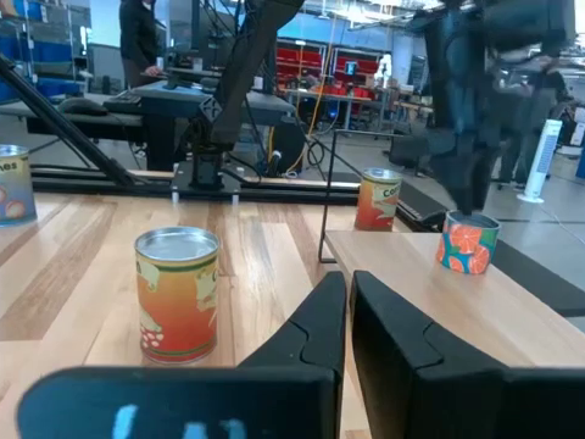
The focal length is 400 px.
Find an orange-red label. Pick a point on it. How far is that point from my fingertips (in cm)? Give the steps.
Where the fingertips would meet: pixel (347, 288), depth ≈ 10.9 cm
Orange-red label: pixel (471, 245), depth ≈ 45.5 cm
Ahead = object depth - fingertip depth = 45.5 - 10.9 = 34.6 cm
Right of the fingertips ≈ 17.5 cm
Down from the fingertips ≈ 1.0 cm
Straight-line distance = sqrt(ahead^2 + right^2 + down^2) = sqrt(34.6^2 + 17.5^2 + 1.0^2) = 38.8 cm
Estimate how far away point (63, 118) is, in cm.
64.7
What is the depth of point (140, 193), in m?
0.716
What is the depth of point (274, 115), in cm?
114.0
